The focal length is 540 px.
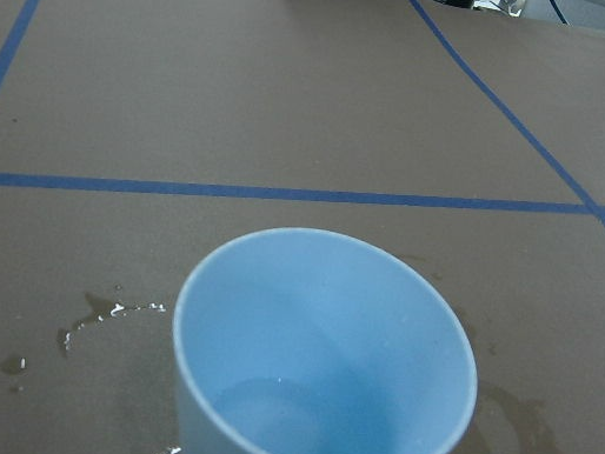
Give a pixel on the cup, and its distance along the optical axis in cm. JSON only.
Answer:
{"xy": [323, 380], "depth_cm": 19.4}

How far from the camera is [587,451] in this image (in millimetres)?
232

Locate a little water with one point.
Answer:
(270,412)

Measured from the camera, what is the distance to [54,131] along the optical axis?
1.024 ft

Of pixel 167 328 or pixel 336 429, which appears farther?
pixel 167 328

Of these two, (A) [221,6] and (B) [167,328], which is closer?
(B) [167,328]

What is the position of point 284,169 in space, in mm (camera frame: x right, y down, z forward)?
(-11, -36, 337)

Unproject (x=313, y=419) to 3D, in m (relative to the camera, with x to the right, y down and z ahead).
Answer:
(0.004, 0.070, 0.198)

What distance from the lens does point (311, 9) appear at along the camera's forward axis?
567 millimetres

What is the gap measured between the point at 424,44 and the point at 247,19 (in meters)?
0.18

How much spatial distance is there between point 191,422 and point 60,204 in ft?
0.60

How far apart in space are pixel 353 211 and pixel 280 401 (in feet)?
0.48

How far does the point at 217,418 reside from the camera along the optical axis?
11.0 cm

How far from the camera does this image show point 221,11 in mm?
510

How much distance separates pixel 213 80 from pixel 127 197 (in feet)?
0.51

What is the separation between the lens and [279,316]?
18.0cm

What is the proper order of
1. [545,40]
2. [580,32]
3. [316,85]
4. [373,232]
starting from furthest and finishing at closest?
[580,32] → [545,40] → [316,85] → [373,232]

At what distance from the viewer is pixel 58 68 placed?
367 mm

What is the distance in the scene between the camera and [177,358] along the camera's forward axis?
0.390 feet
